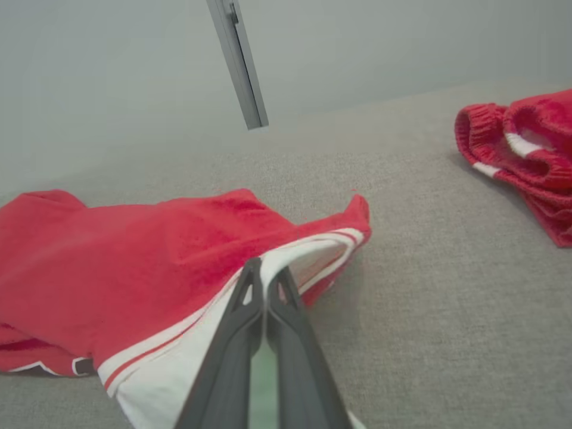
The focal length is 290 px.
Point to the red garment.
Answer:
(115, 251)

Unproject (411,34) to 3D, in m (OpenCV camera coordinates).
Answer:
(0.243, -0.351, 0.617)

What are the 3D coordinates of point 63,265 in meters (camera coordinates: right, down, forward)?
(-0.160, 0.036, 0.193)

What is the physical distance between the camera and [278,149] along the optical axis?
0.351 meters

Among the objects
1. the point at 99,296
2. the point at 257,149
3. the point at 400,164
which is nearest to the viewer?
the point at 99,296

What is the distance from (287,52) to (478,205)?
561mm

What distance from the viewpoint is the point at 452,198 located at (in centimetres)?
23.0

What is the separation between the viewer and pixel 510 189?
0.226m

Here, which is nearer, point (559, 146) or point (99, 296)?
point (99, 296)

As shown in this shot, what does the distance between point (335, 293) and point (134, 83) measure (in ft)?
2.480

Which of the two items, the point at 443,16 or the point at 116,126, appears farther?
the point at 116,126

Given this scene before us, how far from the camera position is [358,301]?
0.587ft

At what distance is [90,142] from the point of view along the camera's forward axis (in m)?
0.801

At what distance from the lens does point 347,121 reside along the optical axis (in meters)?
0.378

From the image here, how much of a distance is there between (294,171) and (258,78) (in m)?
0.467

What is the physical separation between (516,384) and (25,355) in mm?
302

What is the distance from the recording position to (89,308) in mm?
176

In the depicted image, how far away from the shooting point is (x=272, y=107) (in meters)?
0.720
